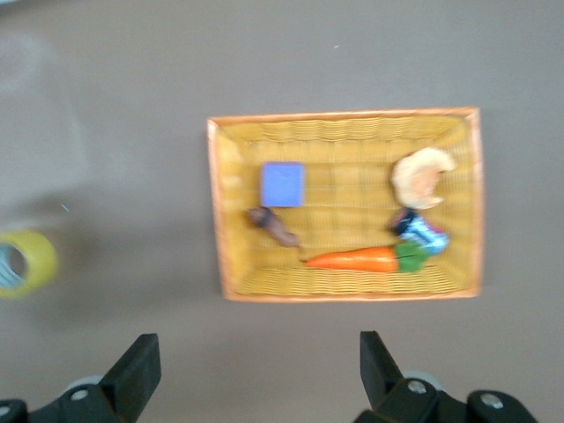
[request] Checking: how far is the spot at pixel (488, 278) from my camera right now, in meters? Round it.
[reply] Approximately 0.57 m
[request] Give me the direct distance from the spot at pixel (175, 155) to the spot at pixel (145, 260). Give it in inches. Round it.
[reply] Approximately 8 in
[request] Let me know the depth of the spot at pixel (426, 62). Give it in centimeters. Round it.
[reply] Approximately 54 cm
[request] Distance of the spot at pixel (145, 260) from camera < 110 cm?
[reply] Yep
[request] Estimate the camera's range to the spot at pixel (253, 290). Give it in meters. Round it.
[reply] Approximately 0.54 m
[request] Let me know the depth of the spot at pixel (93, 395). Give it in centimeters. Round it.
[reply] Approximately 10 cm
